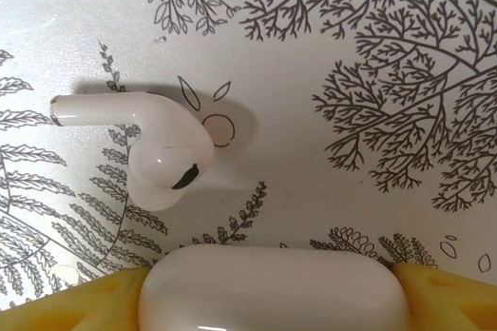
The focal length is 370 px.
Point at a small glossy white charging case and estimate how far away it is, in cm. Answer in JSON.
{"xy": [222, 307], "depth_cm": 7.5}
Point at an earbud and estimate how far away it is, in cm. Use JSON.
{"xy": [172, 151], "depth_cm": 6.7}
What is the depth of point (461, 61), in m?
0.072
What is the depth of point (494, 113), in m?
0.076
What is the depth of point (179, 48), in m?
0.073
